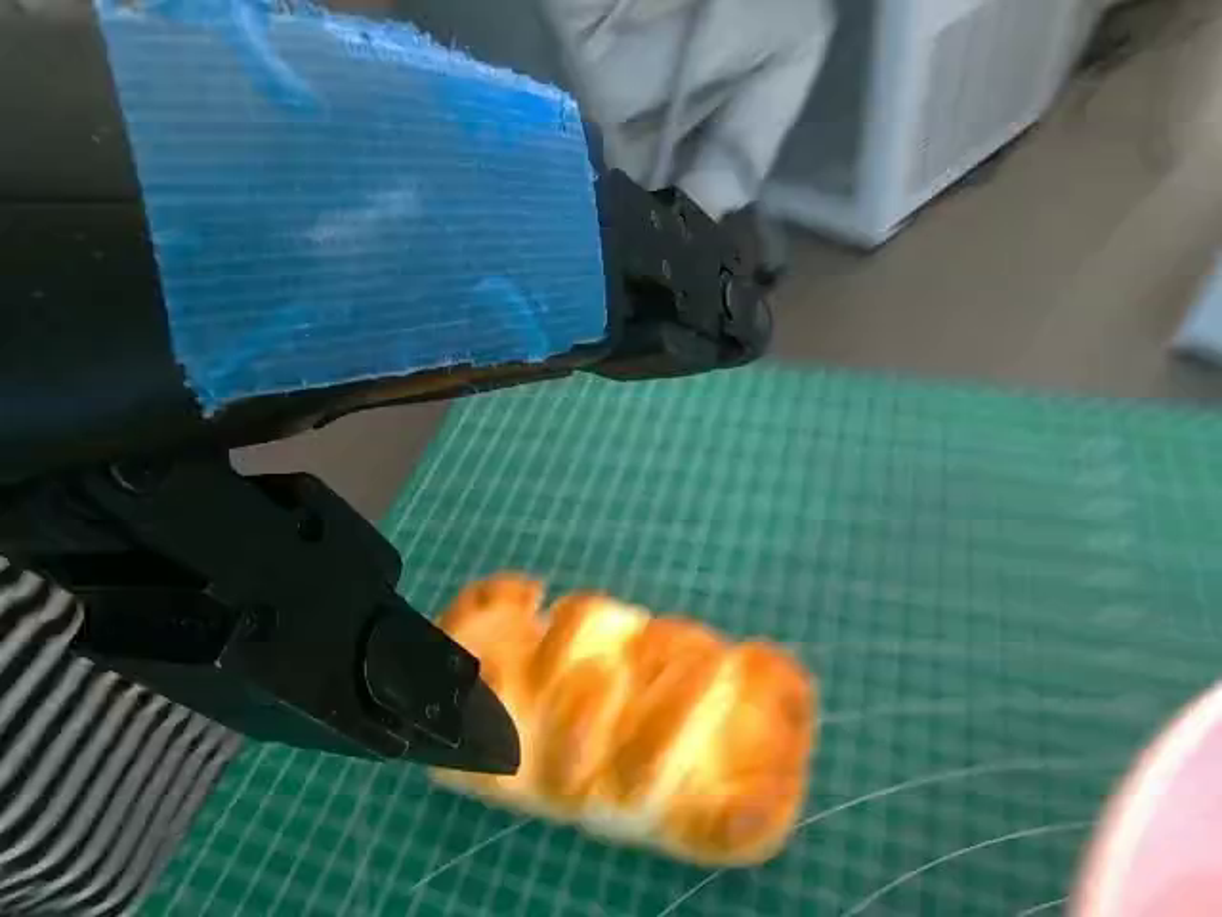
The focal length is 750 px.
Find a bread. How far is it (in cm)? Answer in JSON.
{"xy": [669, 734], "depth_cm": 18.1}
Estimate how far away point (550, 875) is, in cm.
20.6
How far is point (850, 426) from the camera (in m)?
0.306
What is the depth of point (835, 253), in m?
1.343
